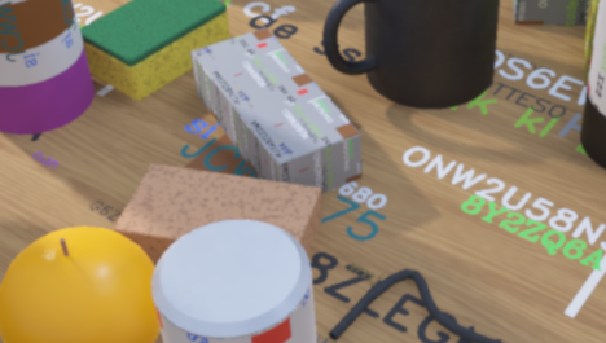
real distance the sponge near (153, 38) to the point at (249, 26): 94 millimeters
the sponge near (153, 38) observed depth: 721 millimeters
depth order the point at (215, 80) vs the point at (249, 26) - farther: the point at (249, 26)
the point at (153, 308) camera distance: 525 millimeters
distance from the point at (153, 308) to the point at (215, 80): 199 millimeters
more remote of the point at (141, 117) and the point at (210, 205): the point at (141, 117)
